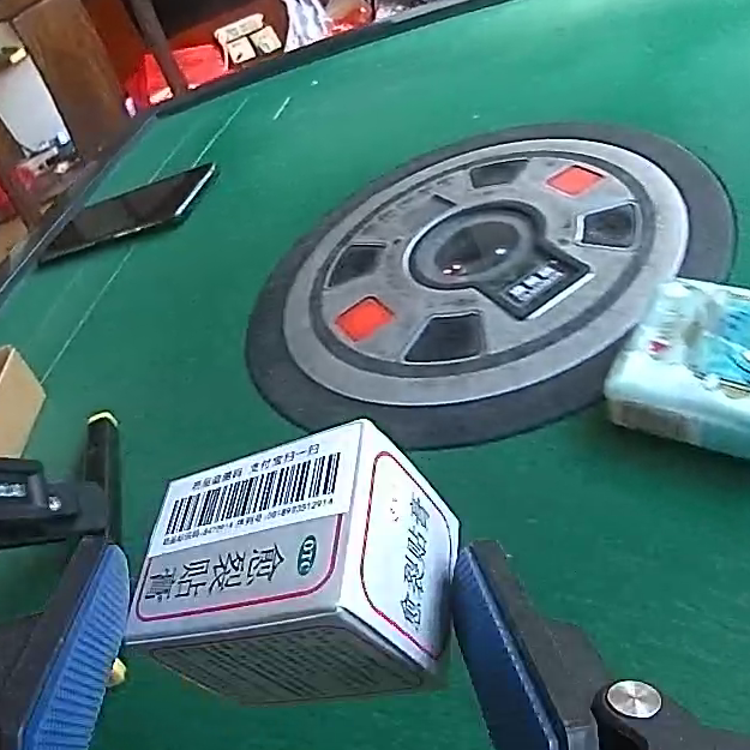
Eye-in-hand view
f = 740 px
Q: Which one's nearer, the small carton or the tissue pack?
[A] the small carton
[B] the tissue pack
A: A
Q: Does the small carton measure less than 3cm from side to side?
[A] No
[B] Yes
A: A
